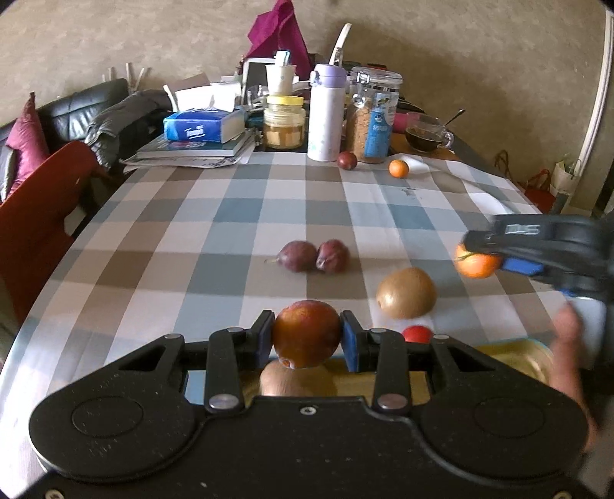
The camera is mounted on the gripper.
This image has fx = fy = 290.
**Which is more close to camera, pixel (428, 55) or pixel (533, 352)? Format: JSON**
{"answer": "pixel (533, 352)"}

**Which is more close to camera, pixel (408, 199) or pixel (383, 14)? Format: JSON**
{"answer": "pixel (408, 199)"}

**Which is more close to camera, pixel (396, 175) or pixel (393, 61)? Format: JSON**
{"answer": "pixel (396, 175)"}

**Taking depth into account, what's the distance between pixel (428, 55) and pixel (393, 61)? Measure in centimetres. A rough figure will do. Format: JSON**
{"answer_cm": 22}

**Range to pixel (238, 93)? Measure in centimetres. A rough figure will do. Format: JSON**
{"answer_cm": 77}

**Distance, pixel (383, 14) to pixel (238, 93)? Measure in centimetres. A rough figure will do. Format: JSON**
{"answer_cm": 109}

